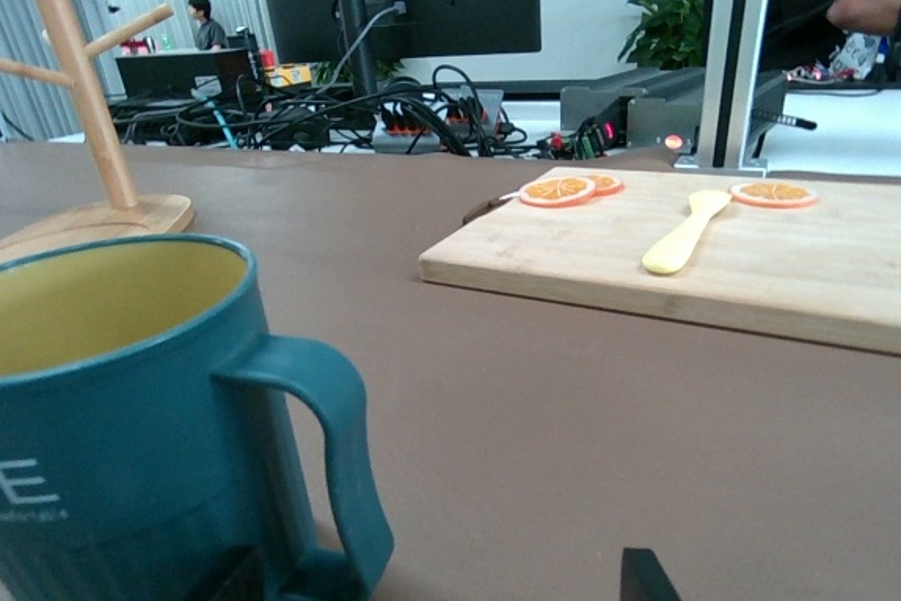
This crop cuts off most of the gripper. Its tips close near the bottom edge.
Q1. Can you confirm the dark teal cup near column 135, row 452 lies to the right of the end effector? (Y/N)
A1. N

